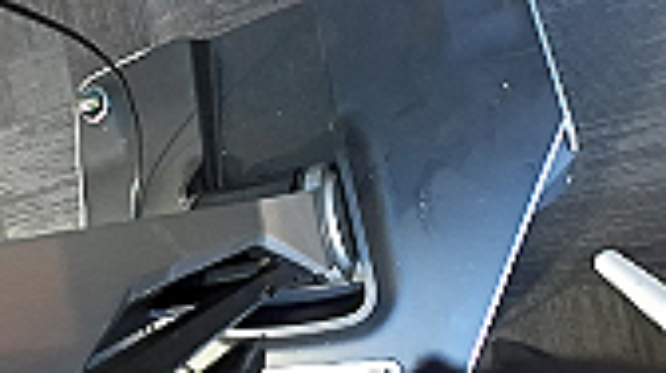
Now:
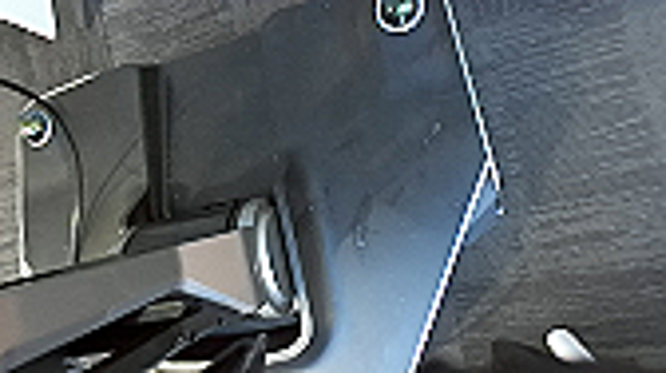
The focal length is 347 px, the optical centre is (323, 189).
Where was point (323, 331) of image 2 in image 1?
[386, 298]
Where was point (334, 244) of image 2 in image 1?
[397, 211]
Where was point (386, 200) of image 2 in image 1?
[451, 164]
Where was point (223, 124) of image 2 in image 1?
[276, 96]
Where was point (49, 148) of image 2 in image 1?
[105, 124]
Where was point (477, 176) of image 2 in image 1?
[553, 138]
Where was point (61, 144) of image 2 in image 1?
[118, 120]
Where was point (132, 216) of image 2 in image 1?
[192, 185]
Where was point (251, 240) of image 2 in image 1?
[319, 200]
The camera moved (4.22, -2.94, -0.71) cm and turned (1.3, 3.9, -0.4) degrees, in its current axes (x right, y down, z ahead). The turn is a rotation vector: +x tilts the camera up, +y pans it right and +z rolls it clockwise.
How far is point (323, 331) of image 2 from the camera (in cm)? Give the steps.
Match in image 1: (386, 298)
Lens distortion: small
With the camera's turn undone = (386, 298) rotated by (-1.3, -3.9, 0.4) degrees = (361, 306)
Parallax in x = 361 − 323 = 38 px
Pixels from centre = 361 − 323 = 38 px
Depth = (focal length × move right − pixels from centre × move ahead) ÷ parallax = (347 × 4.22 − 38 × (-0.71)) ÷ 38 = (1464.34 − (-26.98)) ÷ 38 = 1491.32 ÷ 38 = 39.2 cm
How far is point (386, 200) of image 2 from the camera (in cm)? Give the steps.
Match in image 1: (451, 164)
Lens distortion: small
With the camera's turn undone = (451, 164) rotated by (-1.3, -3.9, 0.4) degrees = (425, 173)
Parallax in x = 425 − 386 = 39 px
Pixels from centre = 425 − 323 = 102 px
Depth = (focal length × move right − pixels from centre × move ahead) ÷ parallax = (347 × 4.22 − 102 × (-0.71)) ÷ 39 = (1464.34 − (-72.42)) ÷ 39 = 1536.76 ÷ 39 = 39.4 cm
